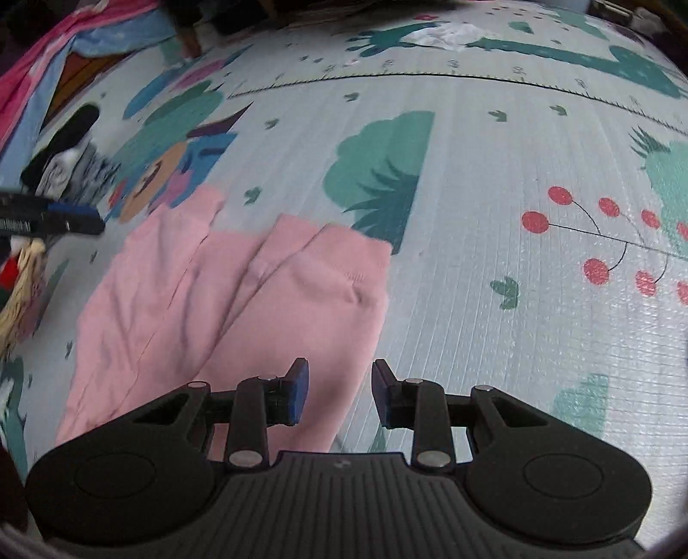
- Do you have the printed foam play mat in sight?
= Yes
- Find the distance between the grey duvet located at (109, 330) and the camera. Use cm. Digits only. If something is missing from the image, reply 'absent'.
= absent
